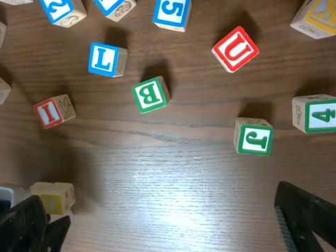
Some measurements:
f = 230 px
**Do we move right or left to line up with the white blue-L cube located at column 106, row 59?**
left

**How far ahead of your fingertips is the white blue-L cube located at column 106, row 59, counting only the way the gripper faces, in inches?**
6.4

